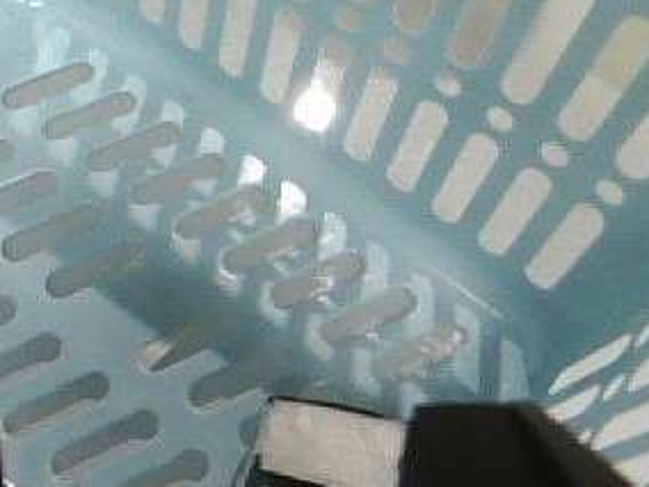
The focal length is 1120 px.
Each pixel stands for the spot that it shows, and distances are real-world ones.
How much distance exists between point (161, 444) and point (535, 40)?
0.589 feet

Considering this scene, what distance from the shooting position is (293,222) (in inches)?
16.62

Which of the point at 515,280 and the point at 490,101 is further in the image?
the point at 515,280

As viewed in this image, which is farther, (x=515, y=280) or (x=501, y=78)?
(x=515, y=280)

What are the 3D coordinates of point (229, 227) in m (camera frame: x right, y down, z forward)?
(-0.035, -0.006, 0.418)

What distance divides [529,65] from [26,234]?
0.623 feet

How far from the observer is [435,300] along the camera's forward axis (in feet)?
1.372

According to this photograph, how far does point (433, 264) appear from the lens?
1.377 ft

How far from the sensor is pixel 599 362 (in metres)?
0.353

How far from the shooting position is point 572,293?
38.6 cm

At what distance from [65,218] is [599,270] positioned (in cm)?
18.6

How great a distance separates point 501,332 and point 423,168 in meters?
0.069

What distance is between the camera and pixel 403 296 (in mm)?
417

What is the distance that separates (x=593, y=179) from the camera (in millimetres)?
346

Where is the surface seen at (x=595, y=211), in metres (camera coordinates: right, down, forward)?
(0.081, -0.010, 0.355)

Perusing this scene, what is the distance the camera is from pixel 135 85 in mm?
436

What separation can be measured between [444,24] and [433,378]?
5.20 inches

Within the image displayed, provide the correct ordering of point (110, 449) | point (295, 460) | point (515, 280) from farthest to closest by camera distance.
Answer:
point (515, 280), point (110, 449), point (295, 460)

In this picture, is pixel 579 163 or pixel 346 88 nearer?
pixel 579 163

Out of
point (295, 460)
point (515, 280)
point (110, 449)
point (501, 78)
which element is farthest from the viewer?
point (515, 280)

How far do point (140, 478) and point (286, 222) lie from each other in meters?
0.108

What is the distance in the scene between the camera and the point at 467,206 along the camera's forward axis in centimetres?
39.3

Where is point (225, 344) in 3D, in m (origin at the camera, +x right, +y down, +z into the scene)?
(-0.035, 0.036, 0.399)
